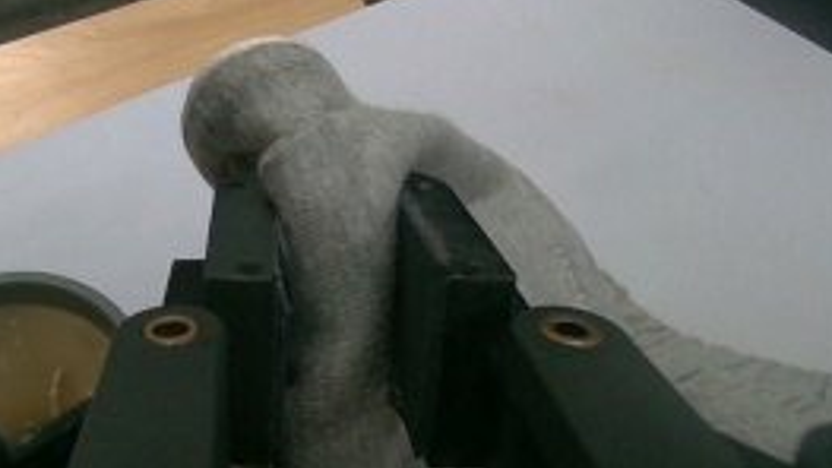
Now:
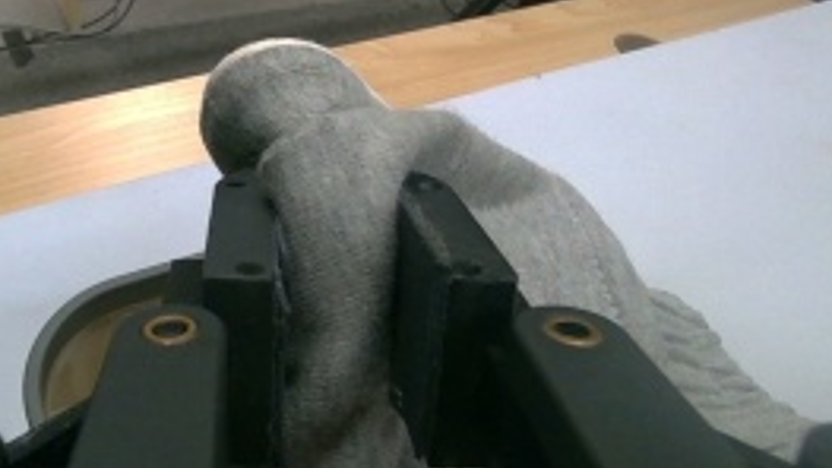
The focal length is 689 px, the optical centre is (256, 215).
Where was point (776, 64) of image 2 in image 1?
[520, 6]
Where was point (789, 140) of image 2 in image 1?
[525, 94]
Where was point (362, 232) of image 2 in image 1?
moved
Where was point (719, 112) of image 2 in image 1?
[457, 69]
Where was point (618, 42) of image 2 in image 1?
out of view
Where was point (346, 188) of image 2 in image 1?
moved
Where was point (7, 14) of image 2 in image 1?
out of view
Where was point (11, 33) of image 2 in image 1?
out of view
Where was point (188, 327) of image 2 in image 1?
on the gripper
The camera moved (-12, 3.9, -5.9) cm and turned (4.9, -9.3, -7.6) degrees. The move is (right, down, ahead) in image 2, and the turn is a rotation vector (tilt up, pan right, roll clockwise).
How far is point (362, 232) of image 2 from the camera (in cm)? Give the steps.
Same point in image 1: it moved, so can't triangulate
Estimated depth: about 8.3 cm
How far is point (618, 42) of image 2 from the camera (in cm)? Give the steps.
Same point in image 1: out of view, so can't triangulate
Estimated depth: about 58.0 cm
